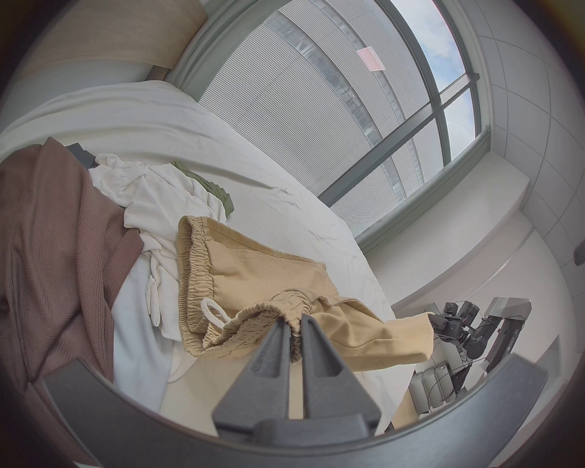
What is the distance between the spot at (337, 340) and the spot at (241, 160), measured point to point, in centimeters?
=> Roughly 67.1 centimeters in a straight line.
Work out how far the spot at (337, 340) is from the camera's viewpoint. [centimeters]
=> The camera is 9.7 centimeters from the spot at (337, 340).
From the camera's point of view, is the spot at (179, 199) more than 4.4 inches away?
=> yes
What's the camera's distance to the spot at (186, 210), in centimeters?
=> Maybe 20.5 centimeters.
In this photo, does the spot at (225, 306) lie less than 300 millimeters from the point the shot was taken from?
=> yes
